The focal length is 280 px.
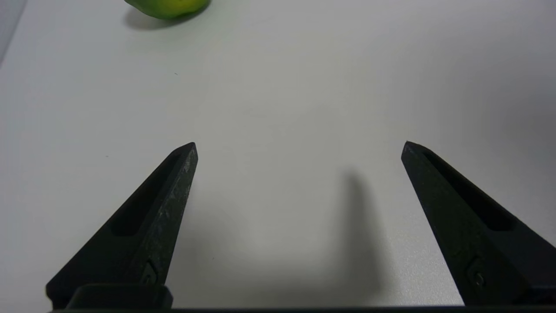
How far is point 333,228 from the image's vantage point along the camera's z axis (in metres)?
0.162

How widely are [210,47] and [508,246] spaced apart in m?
0.247

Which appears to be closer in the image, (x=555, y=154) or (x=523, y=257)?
(x=523, y=257)

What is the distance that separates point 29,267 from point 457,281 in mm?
248

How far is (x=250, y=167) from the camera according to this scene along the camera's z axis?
7.49 inches

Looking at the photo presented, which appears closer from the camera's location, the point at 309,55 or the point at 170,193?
the point at 170,193

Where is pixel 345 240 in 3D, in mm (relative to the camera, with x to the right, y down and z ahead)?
(39, 48, 158)

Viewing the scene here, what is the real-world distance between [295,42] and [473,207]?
189mm

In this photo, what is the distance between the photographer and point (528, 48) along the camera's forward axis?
0.190m

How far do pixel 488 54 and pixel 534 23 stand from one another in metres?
0.041

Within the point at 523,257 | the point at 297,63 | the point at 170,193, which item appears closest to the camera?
the point at 523,257

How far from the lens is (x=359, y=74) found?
207 millimetres

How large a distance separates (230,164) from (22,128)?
0.686 ft

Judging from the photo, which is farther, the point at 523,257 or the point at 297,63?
the point at 297,63

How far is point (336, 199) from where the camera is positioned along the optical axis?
0.555 feet

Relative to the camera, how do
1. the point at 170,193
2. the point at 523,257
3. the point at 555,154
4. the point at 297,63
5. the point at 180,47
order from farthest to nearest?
the point at 180,47
the point at 297,63
the point at 555,154
the point at 170,193
the point at 523,257

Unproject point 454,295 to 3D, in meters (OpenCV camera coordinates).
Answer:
(0.088, 0.070, 0.137)

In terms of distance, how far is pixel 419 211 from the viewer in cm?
15.7

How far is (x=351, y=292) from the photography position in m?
0.146

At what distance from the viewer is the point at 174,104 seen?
0.229 m

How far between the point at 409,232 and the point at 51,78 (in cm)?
34.5

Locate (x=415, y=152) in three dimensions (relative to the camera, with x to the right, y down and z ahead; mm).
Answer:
(56, -1, 112)

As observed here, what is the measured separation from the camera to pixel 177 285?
164 mm
